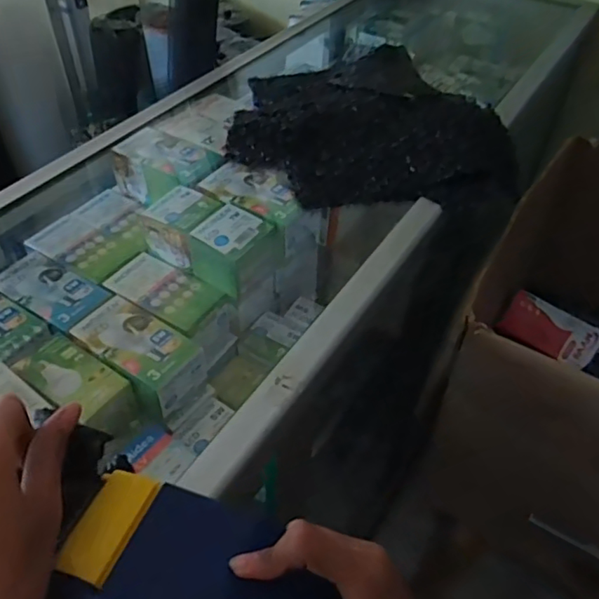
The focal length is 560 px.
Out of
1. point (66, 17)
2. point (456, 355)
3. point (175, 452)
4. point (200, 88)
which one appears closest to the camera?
point (175, 452)

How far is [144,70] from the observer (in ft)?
3.72

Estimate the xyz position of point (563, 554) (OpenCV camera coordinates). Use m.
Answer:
(0.303, 0.293, 0.647)

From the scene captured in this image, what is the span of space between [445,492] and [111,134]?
60.8 centimetres

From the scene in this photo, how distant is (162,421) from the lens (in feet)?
1.74

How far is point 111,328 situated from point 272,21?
1.18 m

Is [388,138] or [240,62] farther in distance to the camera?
[240,62]

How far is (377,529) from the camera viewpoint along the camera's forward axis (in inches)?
52.89

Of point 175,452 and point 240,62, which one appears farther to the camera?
point 240,62

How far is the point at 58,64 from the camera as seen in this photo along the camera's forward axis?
57.49 inches

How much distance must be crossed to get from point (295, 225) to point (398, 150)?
0.14 metres

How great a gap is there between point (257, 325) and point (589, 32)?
888 millimetres

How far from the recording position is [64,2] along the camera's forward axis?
169.1 cm

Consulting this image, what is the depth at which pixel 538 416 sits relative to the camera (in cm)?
53.7

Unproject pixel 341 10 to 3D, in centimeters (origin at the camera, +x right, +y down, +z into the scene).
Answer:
(8.5, -58.8, 114.6)

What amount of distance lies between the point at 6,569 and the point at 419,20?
3.960 feet

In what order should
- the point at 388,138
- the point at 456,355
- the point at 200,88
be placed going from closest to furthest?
the point at 456,355, the point at 388,138, the point at 200,88

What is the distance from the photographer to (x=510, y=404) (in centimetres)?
55.2

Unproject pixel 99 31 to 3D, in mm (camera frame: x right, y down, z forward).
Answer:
(-411, -553, 1162)

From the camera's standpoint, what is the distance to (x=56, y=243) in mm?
634

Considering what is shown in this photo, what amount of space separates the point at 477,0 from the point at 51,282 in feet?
3.21

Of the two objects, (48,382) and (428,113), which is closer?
(48,382)

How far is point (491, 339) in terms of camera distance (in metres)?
0.52
